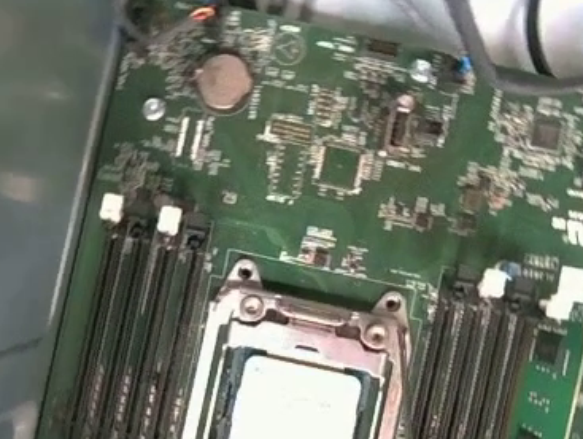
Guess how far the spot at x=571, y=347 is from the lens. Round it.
0.21 m
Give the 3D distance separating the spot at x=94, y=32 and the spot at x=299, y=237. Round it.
0.10 m
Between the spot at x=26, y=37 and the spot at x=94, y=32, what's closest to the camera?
the spot at x=26, y=37
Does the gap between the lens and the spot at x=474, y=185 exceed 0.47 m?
no
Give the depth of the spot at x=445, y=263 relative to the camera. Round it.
0.24 m
